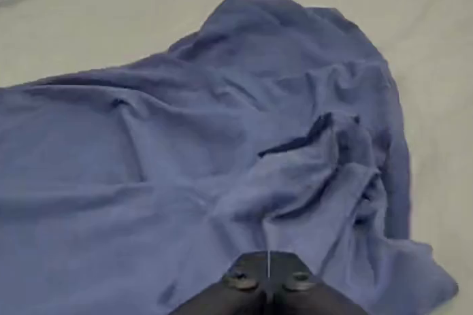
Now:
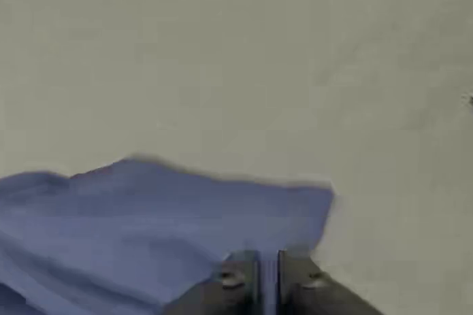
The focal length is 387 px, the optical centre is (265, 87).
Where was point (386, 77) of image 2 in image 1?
[434, 61]
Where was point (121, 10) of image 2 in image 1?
[146, 29]
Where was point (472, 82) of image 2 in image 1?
out of view
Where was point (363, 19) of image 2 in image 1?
[398, 14]
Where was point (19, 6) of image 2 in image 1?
[37, 35]
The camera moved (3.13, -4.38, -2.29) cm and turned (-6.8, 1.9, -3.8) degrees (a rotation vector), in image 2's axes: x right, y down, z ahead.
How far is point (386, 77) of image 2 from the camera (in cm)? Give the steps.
In image 1: (434, 61)
Lens distortion: too large to triangulate
Depth ≈ 35.3 cm
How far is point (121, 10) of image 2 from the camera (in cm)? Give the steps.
In image 1: (146, 29)
Lens distortion: too large to triangulate
Depth ≈ 52.7 cm
